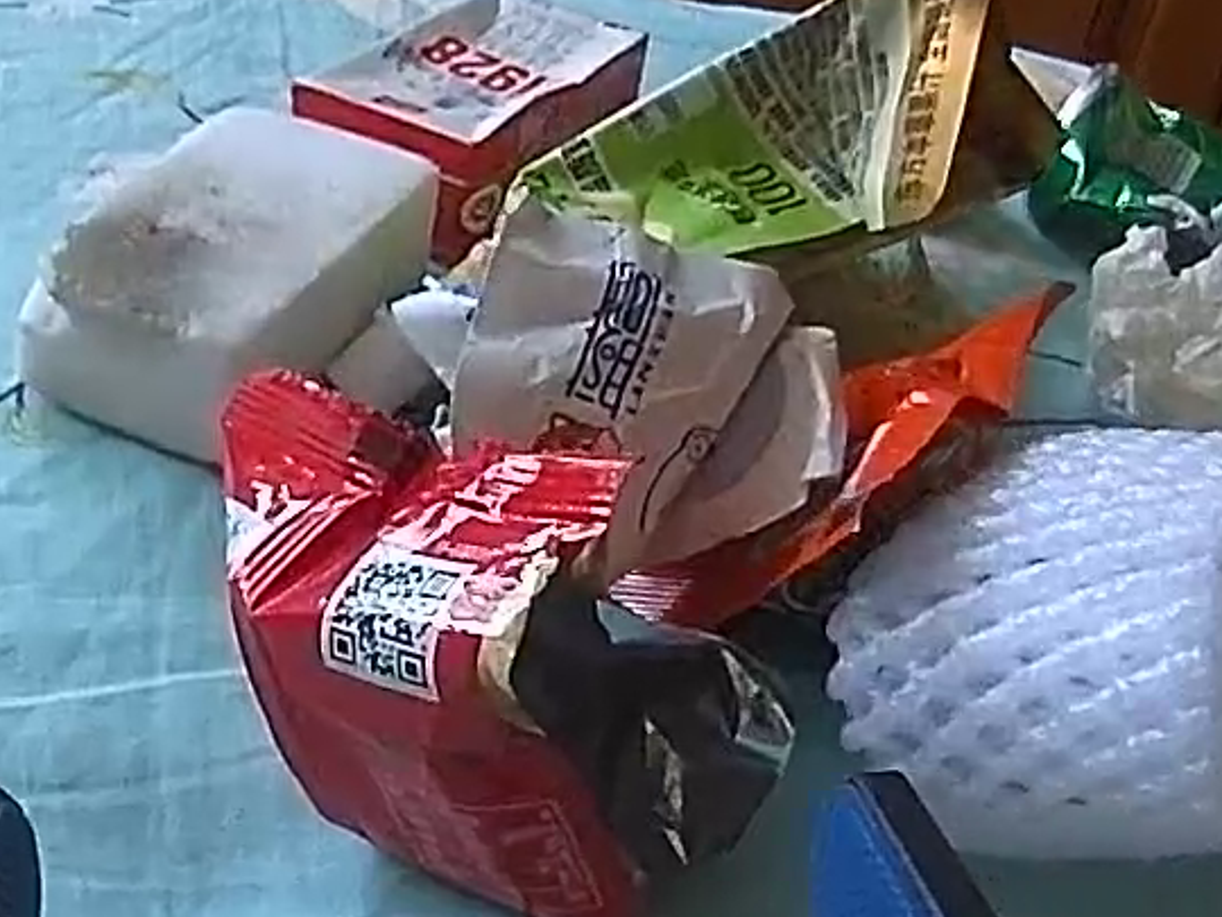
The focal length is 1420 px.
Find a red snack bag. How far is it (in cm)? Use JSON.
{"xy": [390, 569], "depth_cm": 16.2}
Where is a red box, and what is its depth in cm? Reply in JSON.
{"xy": [492, 78], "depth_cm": 35.2}
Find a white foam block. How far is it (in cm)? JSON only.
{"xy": [241, 252], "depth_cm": 28.0}
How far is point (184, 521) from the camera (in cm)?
24.9
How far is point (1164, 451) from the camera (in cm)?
18.8
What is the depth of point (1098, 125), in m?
0.358
